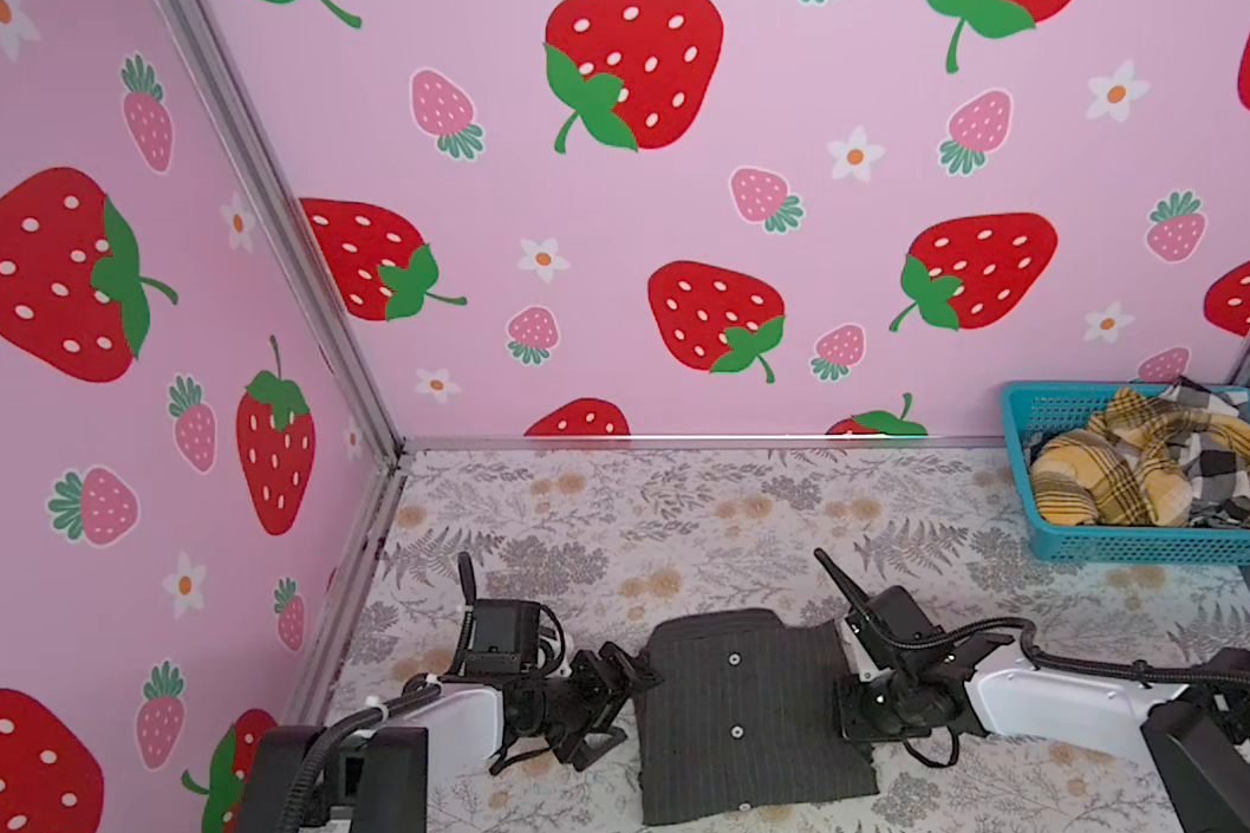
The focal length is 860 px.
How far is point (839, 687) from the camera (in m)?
0.860
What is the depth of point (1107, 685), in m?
0.575
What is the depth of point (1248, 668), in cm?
52.6
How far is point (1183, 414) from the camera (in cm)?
111.1
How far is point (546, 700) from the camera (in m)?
0.818
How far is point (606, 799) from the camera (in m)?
0.909
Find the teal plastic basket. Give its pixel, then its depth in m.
(1034, 410), 1.179 m
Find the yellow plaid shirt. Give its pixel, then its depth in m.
(1131, 462), 1.081 m
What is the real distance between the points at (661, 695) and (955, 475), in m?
0.528
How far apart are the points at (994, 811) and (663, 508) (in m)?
0.557
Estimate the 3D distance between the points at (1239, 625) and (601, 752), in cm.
77.1
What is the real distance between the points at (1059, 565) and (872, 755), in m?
0.374
